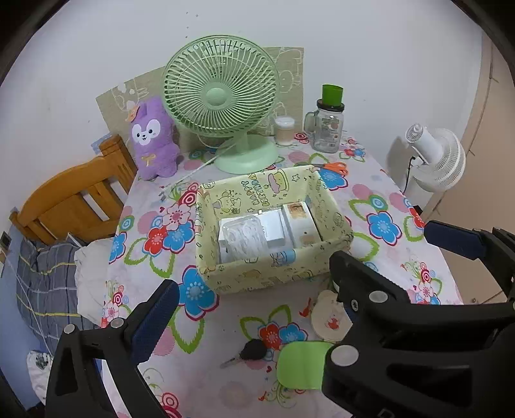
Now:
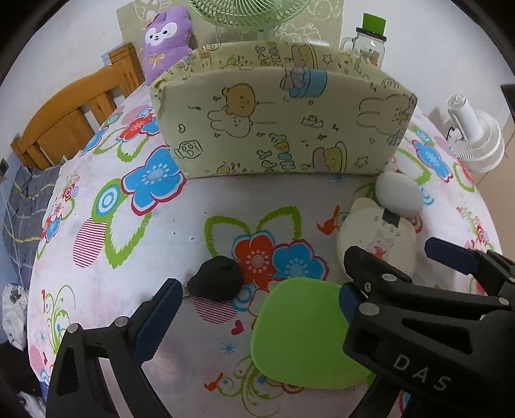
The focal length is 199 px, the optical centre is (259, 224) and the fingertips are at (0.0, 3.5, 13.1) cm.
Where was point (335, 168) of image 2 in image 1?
[306, 276]
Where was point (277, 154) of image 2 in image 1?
[271, 281]
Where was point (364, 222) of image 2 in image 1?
[325, 305]
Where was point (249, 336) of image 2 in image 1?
[275, 372]
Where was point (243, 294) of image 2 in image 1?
[268, 353]
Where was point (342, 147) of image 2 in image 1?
[308, 271]
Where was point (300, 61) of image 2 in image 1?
[275, 185]
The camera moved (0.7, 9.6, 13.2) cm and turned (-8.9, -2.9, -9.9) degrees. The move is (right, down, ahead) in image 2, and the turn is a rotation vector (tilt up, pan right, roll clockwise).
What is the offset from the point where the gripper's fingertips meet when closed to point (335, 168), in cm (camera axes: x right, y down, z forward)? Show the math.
Match in image 1: (306, 276)
Lens distortion: too large to triangulate
Depth ~ 16.1 cm
Right of the camera ~ 6.6 cm
Down from the camera ~ -5.0 cm
Offset = (right, down, depth) - fingertips = (6.6, -5.0, 16.1) - (0.0, 3.5, 13.1) = (6.6, -8.5, 3.0) cm
Would the fingertips close on that exact spot? no
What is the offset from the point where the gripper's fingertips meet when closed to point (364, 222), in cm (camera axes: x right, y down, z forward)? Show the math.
Match in image 1: (325, 305)
Lens distortion: too large to triangulate
Depth ~ 14.1 cm
Right of the camera ~ 8.2 cm
Down from the camera ~ -0.2 cm
Offset = (right, down, depth) - fingertips = (8.2, -0.2, 14.1) - (0.0, 3.5, 13.1) = (8.2, -3.7, 1.0) cm
Would the fingertips close on that exact spot? no
